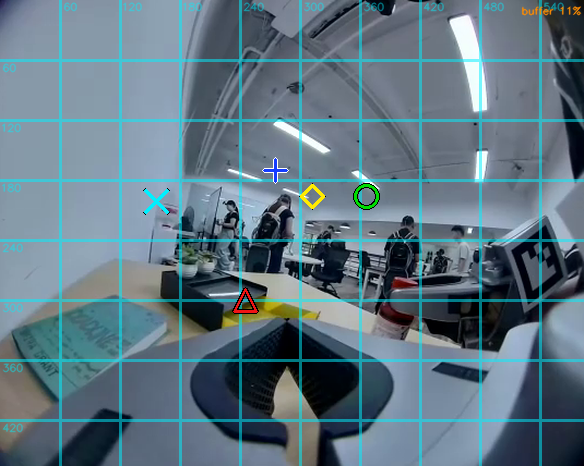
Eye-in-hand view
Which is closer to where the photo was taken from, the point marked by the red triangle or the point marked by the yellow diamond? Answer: The point marked by the red triangle
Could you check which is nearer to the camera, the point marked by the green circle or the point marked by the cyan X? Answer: The point marked by the cyan X
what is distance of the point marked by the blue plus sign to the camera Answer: About 5.89 m
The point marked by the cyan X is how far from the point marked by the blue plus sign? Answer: About 4.79 m
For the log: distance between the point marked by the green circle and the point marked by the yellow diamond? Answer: About 1.87 m
